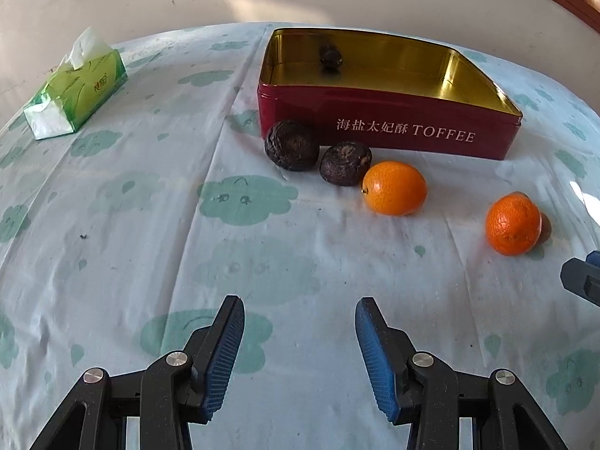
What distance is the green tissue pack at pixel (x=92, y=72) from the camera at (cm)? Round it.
26

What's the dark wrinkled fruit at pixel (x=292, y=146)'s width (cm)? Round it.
4

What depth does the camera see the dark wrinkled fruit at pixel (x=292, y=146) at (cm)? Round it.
19

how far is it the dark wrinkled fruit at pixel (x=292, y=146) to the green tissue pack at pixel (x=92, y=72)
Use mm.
297

